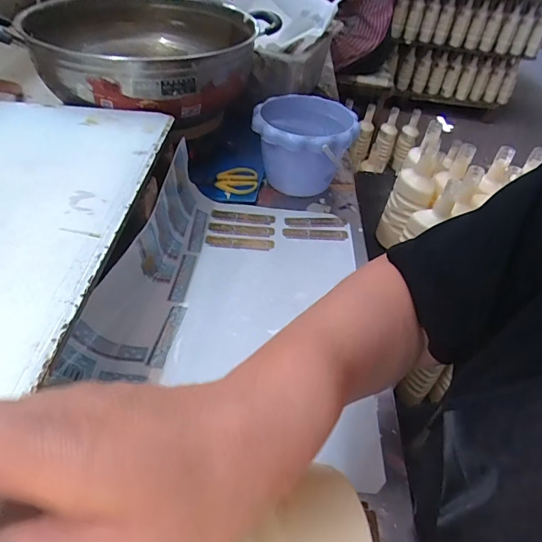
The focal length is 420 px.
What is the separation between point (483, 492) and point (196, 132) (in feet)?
1.88

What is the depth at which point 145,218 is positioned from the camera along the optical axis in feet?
1.52

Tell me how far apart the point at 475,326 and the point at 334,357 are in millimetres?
128

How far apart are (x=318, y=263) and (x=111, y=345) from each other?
277 millimetres

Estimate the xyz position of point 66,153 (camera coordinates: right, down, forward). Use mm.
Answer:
(-225, -130, 469)

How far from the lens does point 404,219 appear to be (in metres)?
0.96

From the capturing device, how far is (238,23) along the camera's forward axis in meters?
0.68

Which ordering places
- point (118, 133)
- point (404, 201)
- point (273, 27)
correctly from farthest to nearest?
point (404, 201), point (273, 27), point (118, 133)

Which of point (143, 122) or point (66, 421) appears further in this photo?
point (143, 122)

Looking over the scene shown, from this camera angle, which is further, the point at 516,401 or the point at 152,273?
the point at 152,273

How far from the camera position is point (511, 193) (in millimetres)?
283

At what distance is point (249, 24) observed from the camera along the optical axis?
26.12 inches

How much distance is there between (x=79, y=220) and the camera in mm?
390

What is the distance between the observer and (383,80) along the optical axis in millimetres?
2624

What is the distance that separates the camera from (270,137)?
0.59 m

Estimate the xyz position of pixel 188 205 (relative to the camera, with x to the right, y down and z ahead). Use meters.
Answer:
(-0.117, -0.093, 0.603)

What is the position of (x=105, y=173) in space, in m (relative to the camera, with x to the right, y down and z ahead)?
(-0.175, -0.103, 0.448)

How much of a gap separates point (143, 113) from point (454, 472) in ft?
1.67

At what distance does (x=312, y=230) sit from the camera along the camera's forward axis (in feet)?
2.04

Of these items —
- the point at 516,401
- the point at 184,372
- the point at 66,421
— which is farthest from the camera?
the point at 184,372

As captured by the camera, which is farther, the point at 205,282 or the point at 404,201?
the point at 404,201

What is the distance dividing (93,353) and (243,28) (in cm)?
54.9

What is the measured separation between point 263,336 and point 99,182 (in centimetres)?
23.6
